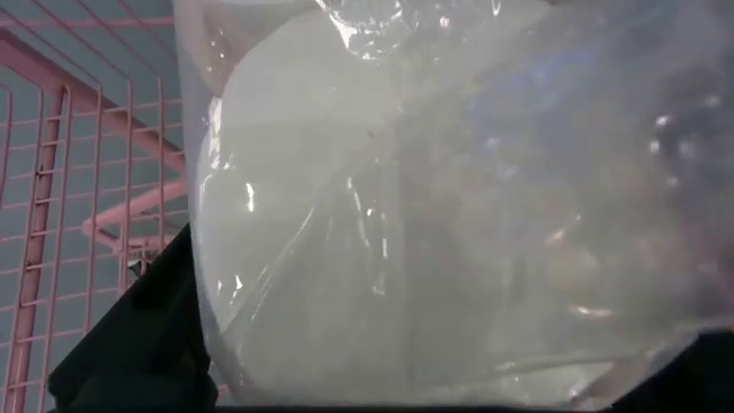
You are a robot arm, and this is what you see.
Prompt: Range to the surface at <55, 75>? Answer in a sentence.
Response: The camera is separated from the surface at <55, 75> by 30.7cm.

